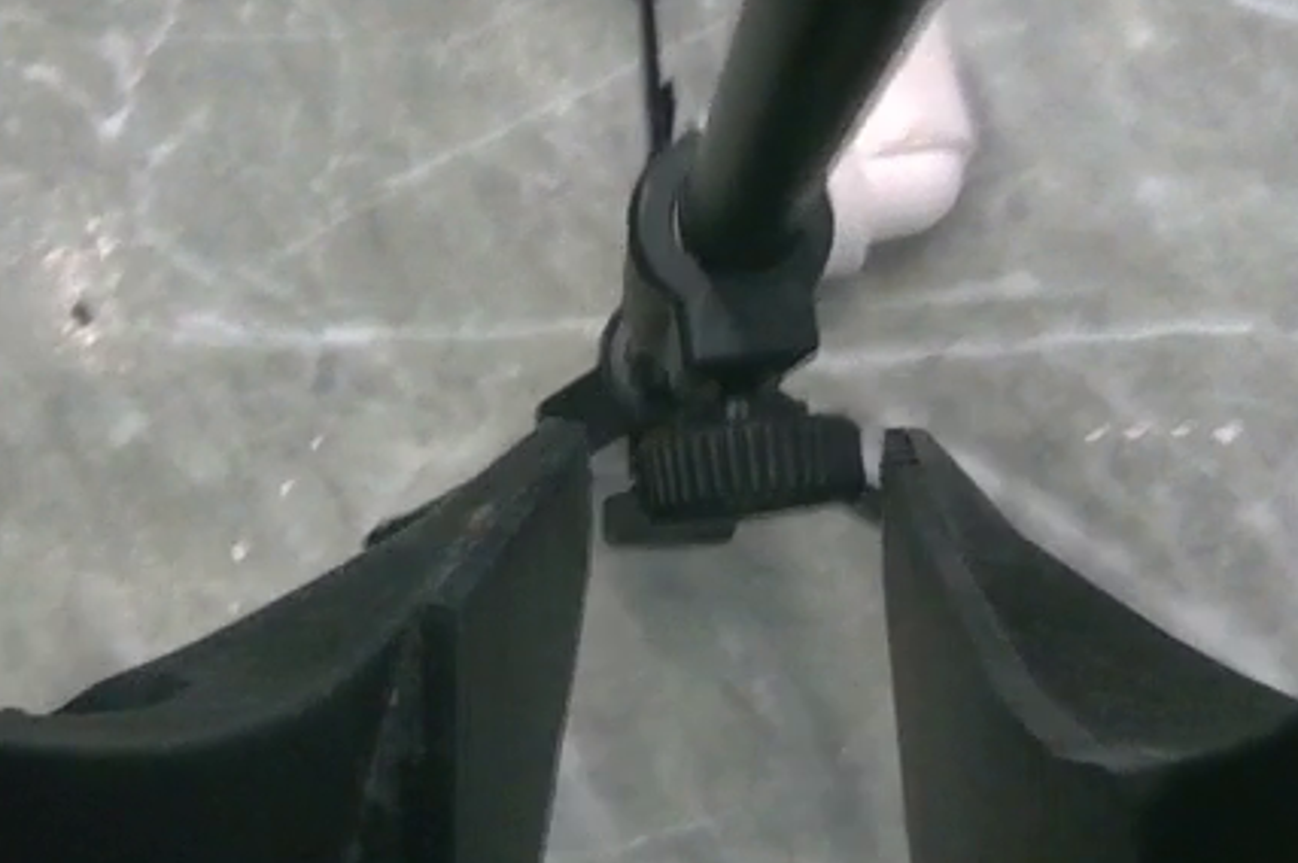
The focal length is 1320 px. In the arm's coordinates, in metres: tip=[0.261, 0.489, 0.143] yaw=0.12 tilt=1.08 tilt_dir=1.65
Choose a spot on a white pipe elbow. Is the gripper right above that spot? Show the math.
White pipe elbow: at (895, 177)
Going straight down, the gripper lands at: (730, 457)
Error right in the image ≈ 0.036 m
Error up in the image ≈ 0.063 m
Image right, in the arm's axes = (cos(yaw), sin(yaw)) = (cos(0.12), sin(0.12)) = (0.993, 0.120)
Image up, in the arm's axes = (-sin(yaw), cos(yaw)) = (-0.120, 0.993)
Move = error right × image right + error up × image up = 0.036 × (0.993, 0.120) + 0.063 × (-0.120, 0.993) = (0.028, 0.067) m
New position = tip + move = (0.261, 0.489) + (0.028, 0.067) = (0.289, 0.556) m
Distance to move = √(0.028² + 0.067²) = 0.073 m
Lined up (within 0.02 m)? 0.073 ≥ 0.02, so no
